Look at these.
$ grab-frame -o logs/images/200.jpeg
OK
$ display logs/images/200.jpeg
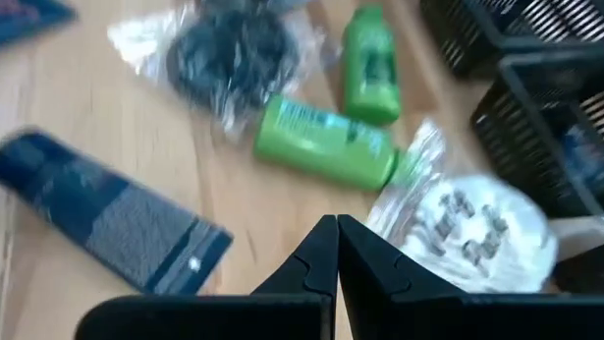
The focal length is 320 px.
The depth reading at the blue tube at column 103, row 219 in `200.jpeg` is 142 millimeters.
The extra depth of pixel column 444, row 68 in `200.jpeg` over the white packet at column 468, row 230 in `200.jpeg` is 91 millimeters.
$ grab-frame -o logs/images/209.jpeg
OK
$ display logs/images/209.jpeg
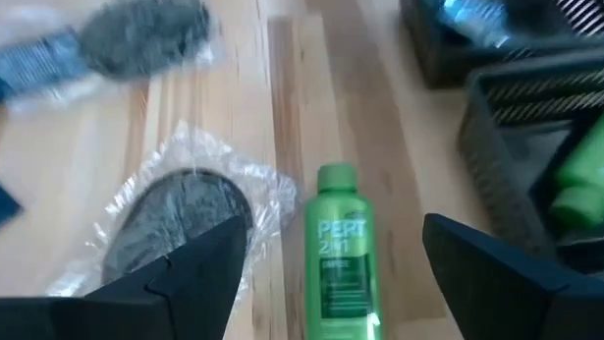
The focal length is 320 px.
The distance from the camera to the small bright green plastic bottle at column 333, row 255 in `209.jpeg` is 162 millimeters.
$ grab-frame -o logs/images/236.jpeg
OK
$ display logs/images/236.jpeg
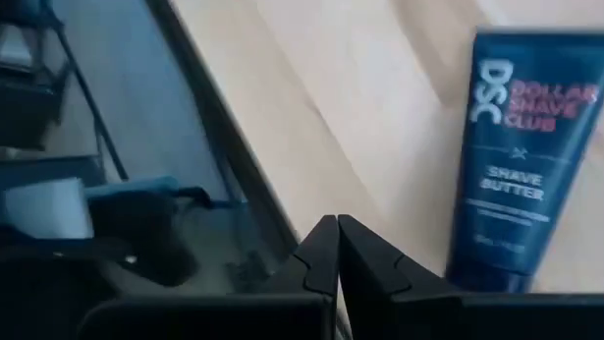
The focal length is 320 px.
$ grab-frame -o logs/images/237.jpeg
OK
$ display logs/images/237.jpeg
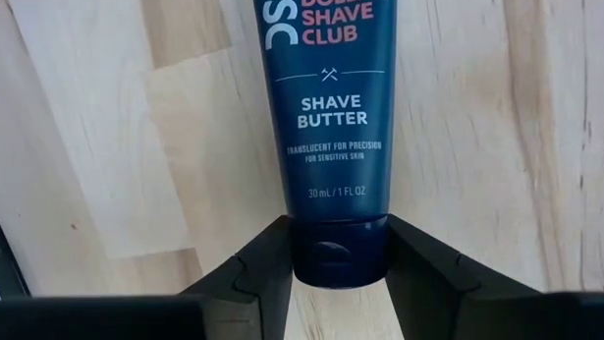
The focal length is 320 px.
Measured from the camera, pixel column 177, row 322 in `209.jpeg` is 61 millimeters away.
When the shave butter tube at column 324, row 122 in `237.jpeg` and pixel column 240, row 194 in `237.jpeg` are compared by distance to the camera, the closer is the shave butter tube at column 324, row 122 in `237.jpeg`.
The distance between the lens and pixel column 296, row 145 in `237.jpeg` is 84 millimeters.
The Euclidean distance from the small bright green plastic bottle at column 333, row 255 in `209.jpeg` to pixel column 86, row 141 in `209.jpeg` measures 180 millimeters.
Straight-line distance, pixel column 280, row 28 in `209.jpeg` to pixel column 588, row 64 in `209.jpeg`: 203 millimeters.
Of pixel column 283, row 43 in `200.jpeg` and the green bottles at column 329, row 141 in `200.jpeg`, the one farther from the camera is pixel column 283, row 43 in `200.jpeg`.
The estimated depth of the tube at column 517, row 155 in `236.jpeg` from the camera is 108 millimeters.
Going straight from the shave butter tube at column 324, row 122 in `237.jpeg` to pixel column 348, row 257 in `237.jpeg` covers 36 millimeters.
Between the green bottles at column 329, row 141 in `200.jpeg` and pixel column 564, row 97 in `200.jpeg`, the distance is 239 millimeters.
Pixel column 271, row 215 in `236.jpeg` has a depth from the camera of 186 millimeters.
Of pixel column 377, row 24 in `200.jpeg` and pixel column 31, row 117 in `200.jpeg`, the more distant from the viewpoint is pixel column 377, row 24 in `200.jpeg`.
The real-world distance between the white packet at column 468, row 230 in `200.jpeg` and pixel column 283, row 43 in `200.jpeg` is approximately 173 millimeters.
